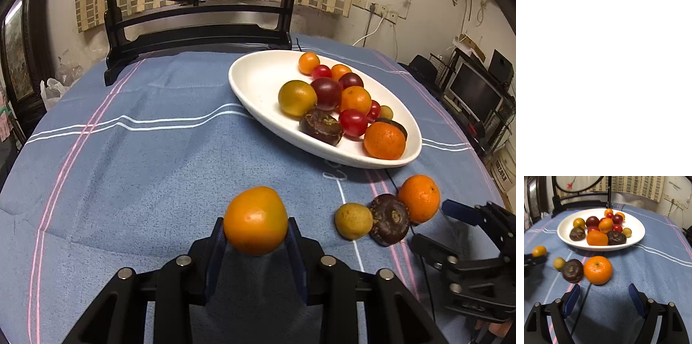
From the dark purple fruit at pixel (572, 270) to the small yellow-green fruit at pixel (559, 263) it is 36 mm.
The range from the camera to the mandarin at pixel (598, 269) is 107 mm.
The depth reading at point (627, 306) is 105 mm.
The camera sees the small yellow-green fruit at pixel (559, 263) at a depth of 128 mm.
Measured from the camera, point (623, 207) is 424 mm away.
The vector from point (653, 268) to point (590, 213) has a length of 292 mm.
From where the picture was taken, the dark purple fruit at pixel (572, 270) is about 120 mm away.
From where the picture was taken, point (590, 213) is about 278 mm away.
